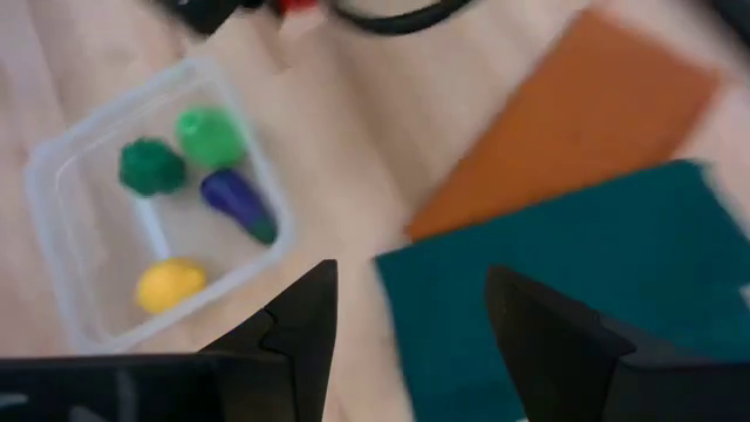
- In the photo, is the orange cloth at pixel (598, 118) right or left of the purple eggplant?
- right
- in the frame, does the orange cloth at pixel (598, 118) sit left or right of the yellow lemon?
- right
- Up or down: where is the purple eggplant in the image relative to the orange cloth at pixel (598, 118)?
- down
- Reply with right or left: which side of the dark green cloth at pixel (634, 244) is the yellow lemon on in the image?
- left
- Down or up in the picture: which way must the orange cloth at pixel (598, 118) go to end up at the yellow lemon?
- down
